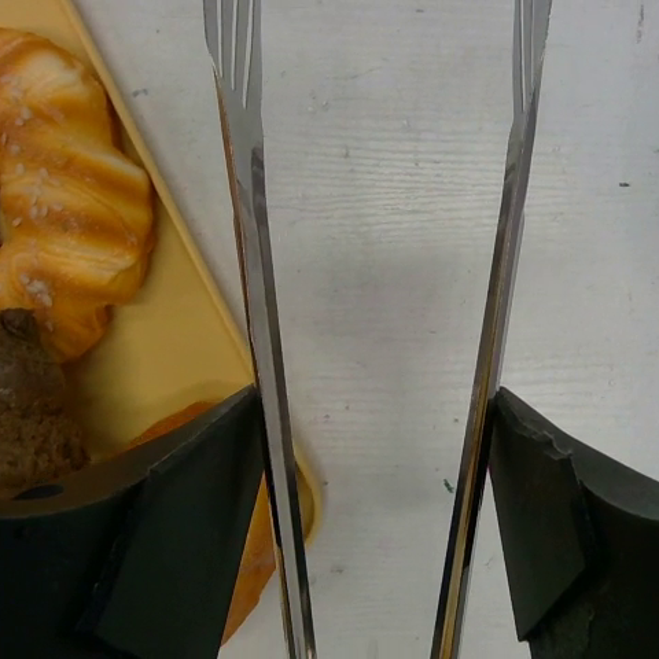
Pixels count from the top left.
Along the approach vector, what's the offset from the TCP to the croissant at 40,157 (cm)? Round it. Answer: 10 cm.
How far to go forward till I'm level with the tray at 132,380 (cm)? Round it. Answer: 6 cm.
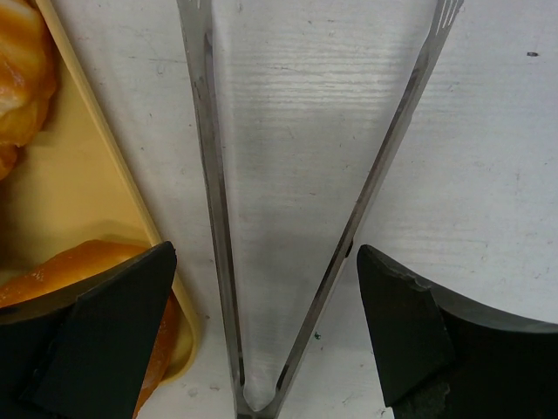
Along the approach vector, what's the offset from the TCP to the tray at 71,194 (cm)? Round it. Answer: 4 cm.
How far to go forward till I'm level with the croissant at 28,82 (cm)? Round it. Answer: 5 cm.
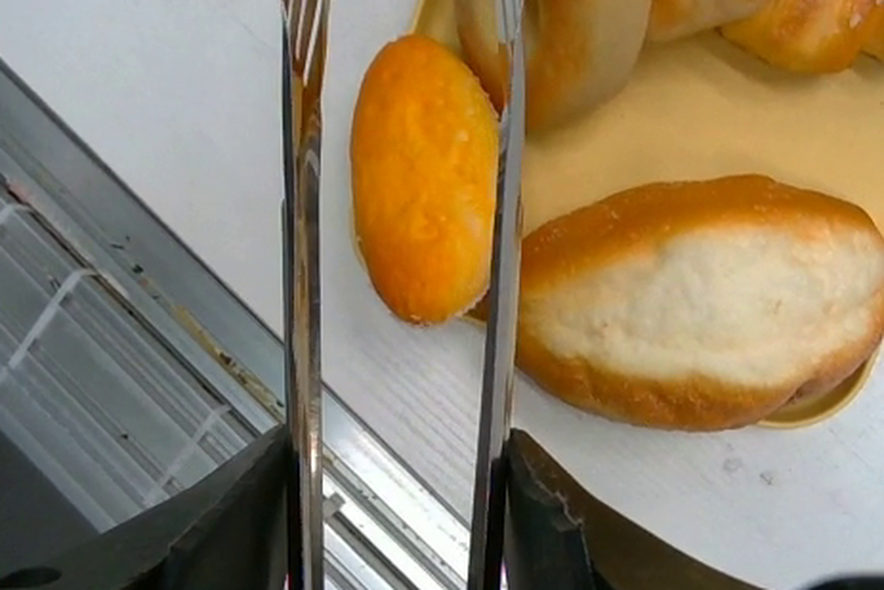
Along the approach vector, what's the offset from the TCP to the yellow tray at 873,136 (cm)? Round it. Answer: 18 cm.
